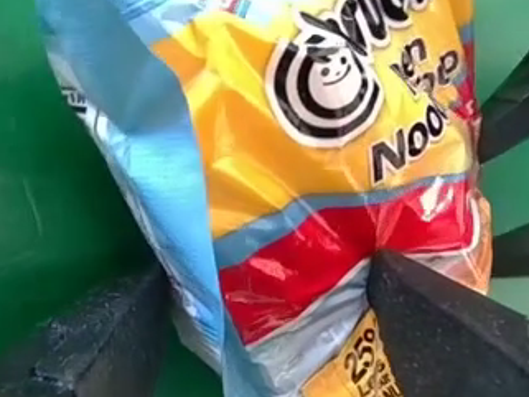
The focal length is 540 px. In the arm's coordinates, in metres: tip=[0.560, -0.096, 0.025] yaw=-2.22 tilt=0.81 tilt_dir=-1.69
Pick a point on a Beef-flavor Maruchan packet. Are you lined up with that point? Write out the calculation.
Beef-flavor Maruchan packet: at (264, 83)
Where the gripper would land if it went straight down: (273, 274)
Gap right in the picture: about -0.017 m
Gap up in the picture: about 0.035 m
Picture right, in the arm's axes = (cos(yaw), sin(yaw)) = (cos(-2.22), sin(-2.22)) = (-0.605, -0.797)
Picture up, in the arm's axes = (-sin(yaw), cos(yaw)) = (0.797, -0.605)
Move = gap right * picture right + gap up * picture up = -0.017 * (-0.605, -0.797) + 0.035 * (0.797, -0.605) = (0.038, -0.008) m
Target = tip + move = (0.560, -0.096) + (0.038, -0.008) = (0.598, -0.104) m
Distance to move = sqrt(0.038^2 + (-0.008)^2) = 0.039 m
Lined up (within 0.02 m)? 0.039 >= 0.02, so no
